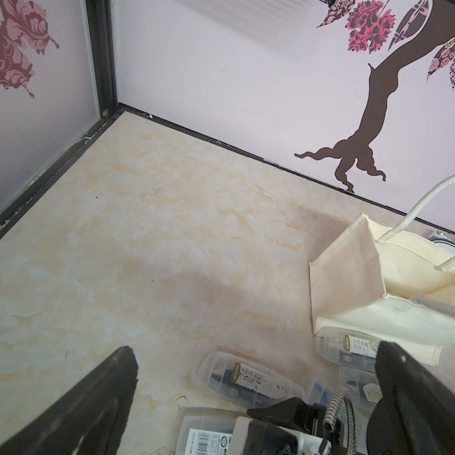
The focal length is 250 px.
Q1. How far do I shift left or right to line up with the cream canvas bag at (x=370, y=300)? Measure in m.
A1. 0.144 right

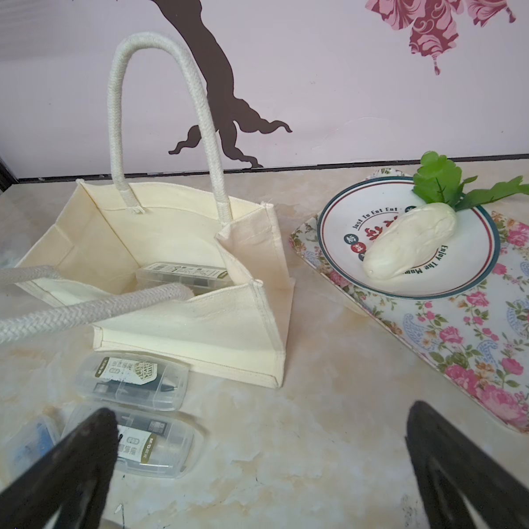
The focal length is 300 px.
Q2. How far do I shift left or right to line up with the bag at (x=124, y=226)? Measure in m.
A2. 0.164 left

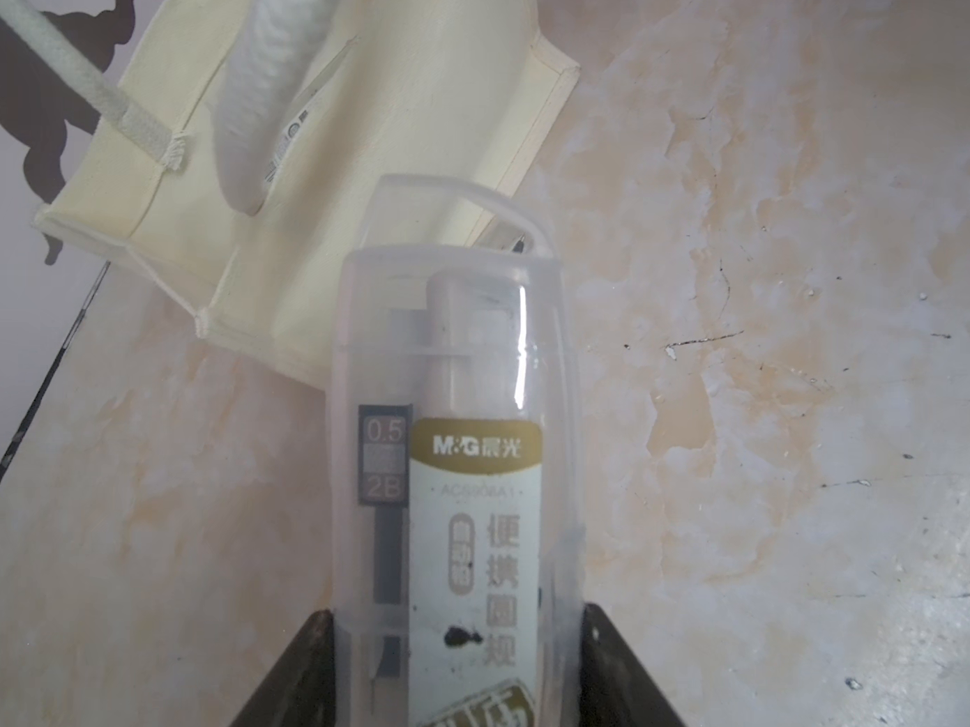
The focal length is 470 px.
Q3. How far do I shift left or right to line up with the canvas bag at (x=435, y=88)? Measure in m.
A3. 0.005 left

